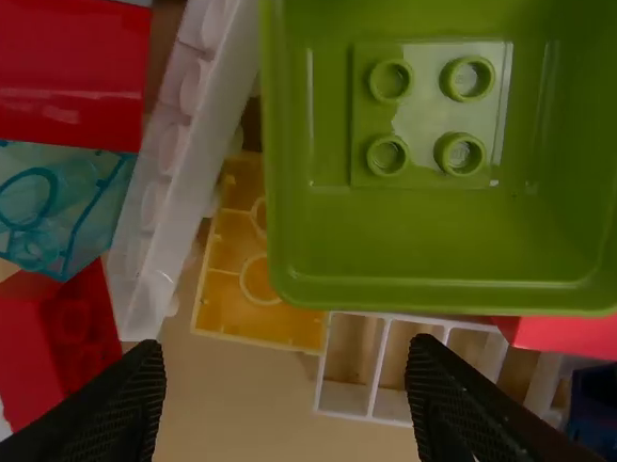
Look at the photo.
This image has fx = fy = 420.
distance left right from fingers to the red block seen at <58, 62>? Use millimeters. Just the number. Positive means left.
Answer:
+49
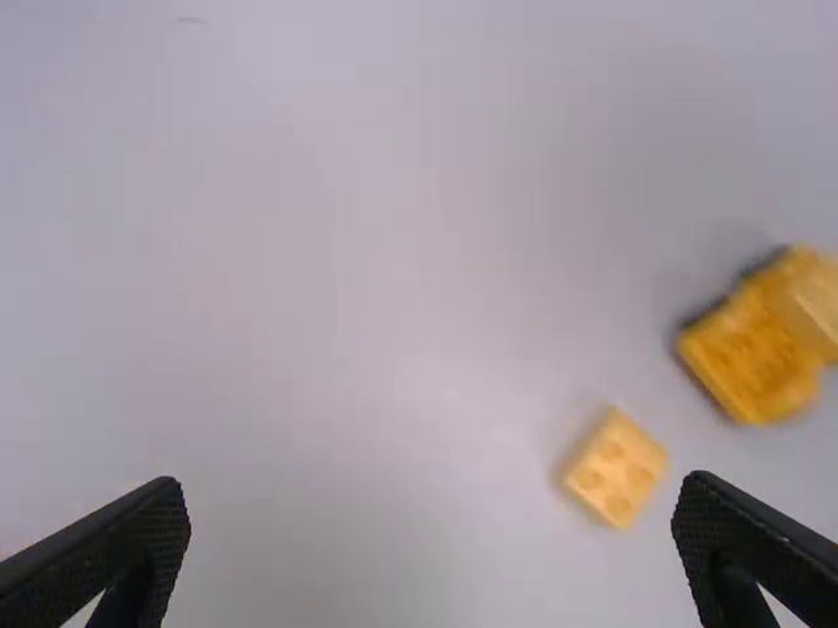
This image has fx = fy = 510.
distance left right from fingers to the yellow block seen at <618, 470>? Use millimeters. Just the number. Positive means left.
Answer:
-82
